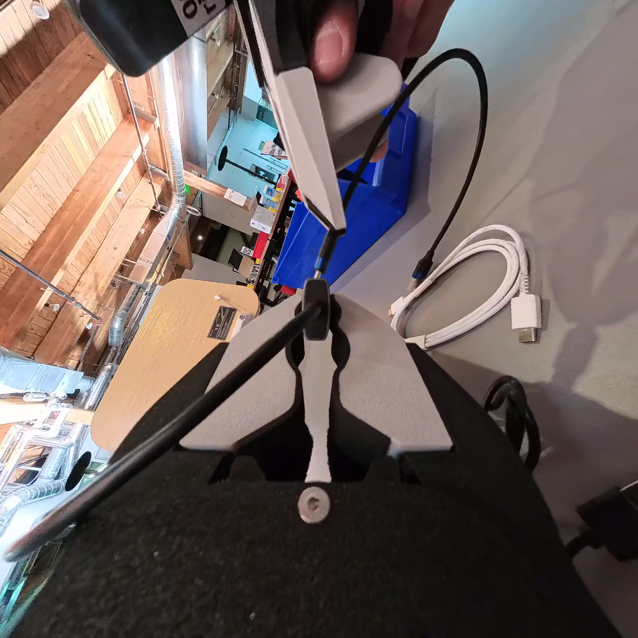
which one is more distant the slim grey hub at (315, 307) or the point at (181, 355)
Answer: The point at (181, 355)
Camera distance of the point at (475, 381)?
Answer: About 6.2 in
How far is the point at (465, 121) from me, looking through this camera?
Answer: About 10.3 in
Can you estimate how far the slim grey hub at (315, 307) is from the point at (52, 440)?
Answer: About 229.8 in
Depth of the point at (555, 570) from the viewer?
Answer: About 1.8 in
